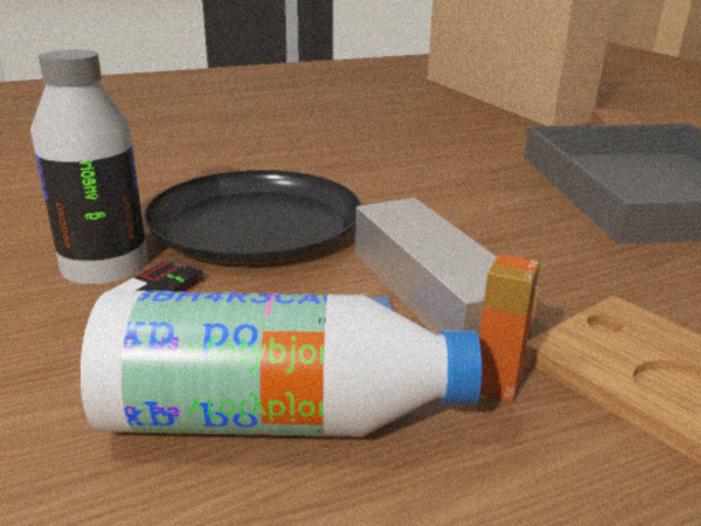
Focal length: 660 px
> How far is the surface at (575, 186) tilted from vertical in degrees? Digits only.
0
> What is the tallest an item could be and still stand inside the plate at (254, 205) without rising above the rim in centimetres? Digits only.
1.3
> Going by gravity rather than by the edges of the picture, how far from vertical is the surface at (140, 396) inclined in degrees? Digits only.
9
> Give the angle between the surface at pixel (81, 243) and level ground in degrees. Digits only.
90
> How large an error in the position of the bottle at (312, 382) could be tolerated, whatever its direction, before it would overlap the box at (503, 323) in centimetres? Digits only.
0.7
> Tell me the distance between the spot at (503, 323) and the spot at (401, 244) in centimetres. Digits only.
9.6
